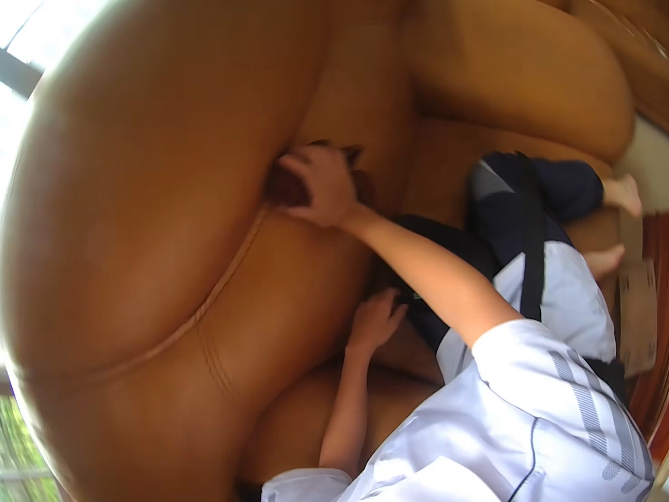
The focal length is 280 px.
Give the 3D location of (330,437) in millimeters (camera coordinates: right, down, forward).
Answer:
(-5, 248, 313)

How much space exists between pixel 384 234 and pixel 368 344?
0.553 ft

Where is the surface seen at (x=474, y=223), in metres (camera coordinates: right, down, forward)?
(0.238, -0.048, 0.431)

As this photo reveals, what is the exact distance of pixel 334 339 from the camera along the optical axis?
421 mm

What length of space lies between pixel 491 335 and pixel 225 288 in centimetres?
28.6

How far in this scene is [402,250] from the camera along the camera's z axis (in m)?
0.289

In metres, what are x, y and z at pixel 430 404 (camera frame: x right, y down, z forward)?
(0.098, 0.157, 0.244)

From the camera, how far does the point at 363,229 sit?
33.9 centimetres

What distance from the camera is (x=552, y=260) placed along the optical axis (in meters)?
0.291

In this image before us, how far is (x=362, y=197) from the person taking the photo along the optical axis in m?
0.422

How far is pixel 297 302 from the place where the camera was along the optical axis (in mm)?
377

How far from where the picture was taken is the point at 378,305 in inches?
16.63

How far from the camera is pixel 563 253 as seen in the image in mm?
290

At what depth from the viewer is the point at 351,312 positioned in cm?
44.0
